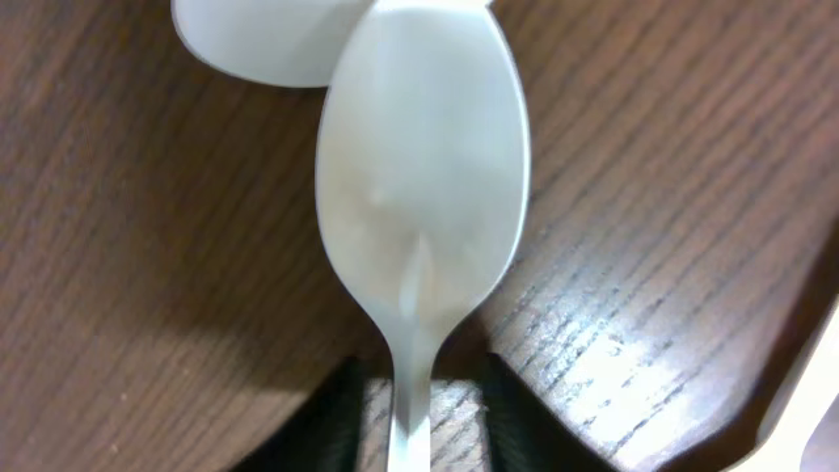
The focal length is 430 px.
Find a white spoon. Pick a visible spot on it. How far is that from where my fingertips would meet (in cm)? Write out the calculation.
Where the fingertips would meet: at (414, 390), depth ≈ 9.5 cm
White spoon: at (424, 176), depth ≈ 7.9 cm
Ahead = object depth − fingertip depth = 7.9 − 9.5 = -1.6 cm
Right of the fingertips ≈ 0.2 cm
Down from the fingertips ≈ -4.5 cm
Distance = √(ahead² + right² + down²) = √((-1.6)² + 0.2² + (-4.5)²) = 4.8 cm
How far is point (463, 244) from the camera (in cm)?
8.2
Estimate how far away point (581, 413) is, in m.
0.10
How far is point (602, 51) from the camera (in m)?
0.08
